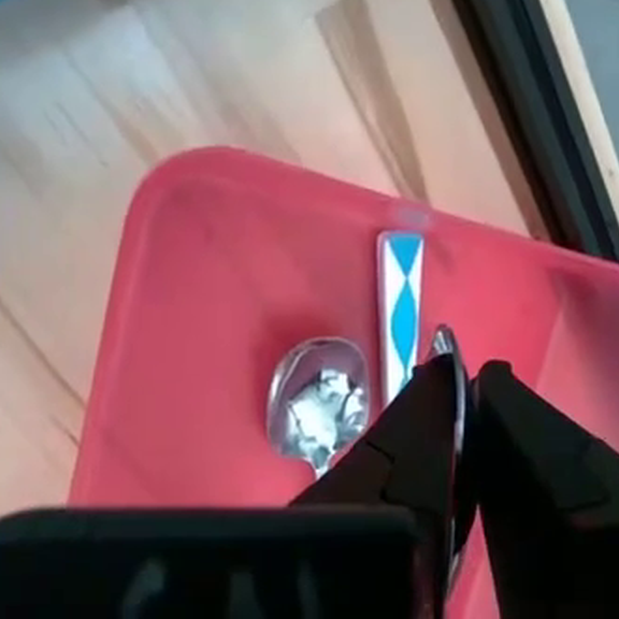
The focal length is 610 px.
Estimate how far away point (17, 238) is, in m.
0.17
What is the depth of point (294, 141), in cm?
19.6
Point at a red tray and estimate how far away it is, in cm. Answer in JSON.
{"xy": [247, 264], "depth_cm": 19.8}
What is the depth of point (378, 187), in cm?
21.2
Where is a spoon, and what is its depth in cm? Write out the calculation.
Position in the image: (316, 406)
Opposite edges: (274, 446), (361, 354)
Size in pixels = √((361 − 274)² + (446 − 354)²) = 127 px
True size ≈ 4.4 cm
Depth = focal length × true size / size in pixels = 610 × 4.4 / 127 = 21.1 cm
